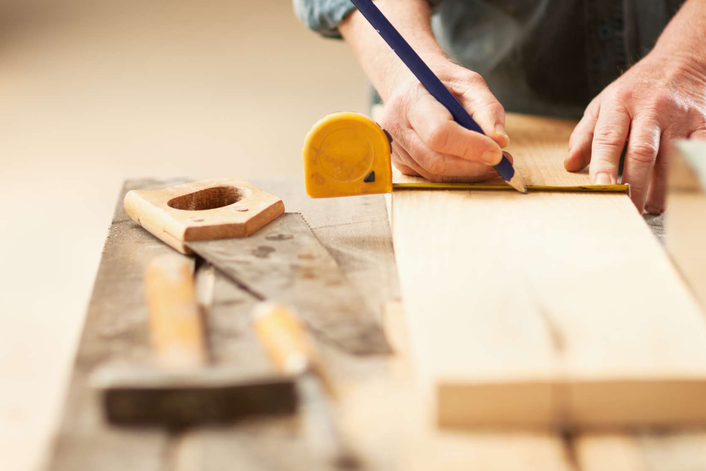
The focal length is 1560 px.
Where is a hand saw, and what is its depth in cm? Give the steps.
Pixel: (262, 254)
Edge pixels: (129, 191), (389, 346)
Span in pixels = sqrt((389 - 129)^2 + (346 - 191)^2) = 303 px
Physical span: about 18.7 cm
Distance from the camera = focal length * physical span / span in pixels = 1560 * 18.7 / 303 = 96.3 cm
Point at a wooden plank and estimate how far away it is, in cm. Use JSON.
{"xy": [550, 308], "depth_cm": 85.2}
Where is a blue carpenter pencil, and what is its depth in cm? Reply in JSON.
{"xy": [417, 67], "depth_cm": 103.7}
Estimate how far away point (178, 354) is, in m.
0.83
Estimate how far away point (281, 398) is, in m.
0.80
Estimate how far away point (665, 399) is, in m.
0.80
